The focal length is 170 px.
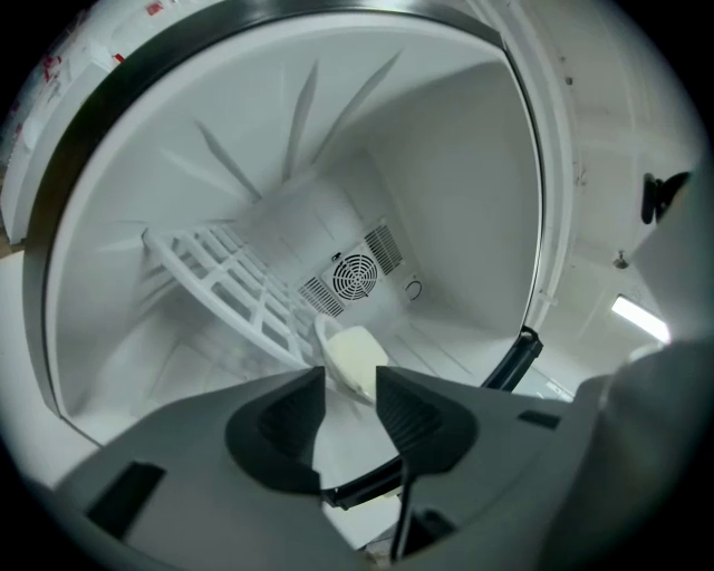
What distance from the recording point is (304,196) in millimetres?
208

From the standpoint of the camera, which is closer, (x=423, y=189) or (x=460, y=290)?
(x=423, y=189)

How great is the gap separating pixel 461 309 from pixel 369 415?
0.880 feet

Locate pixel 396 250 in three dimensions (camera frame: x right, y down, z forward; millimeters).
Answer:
(76, -64, 301)

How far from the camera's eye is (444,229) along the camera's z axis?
0.716ft

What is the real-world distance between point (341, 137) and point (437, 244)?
206mm

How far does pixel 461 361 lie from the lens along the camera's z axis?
25.0cm

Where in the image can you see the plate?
(350, 360)

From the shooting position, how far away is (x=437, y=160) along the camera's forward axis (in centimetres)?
14.8

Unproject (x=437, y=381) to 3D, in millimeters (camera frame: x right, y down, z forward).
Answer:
(38, 45, 68)

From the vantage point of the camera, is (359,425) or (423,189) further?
(359,425)

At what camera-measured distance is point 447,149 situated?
0.424ft

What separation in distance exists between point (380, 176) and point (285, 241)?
0.177 metres

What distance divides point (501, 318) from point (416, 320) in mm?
172

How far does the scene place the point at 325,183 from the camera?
212 millimetres

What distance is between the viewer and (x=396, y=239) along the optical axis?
0.292 m

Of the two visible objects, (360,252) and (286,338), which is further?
(360,252)

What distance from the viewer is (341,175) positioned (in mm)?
216
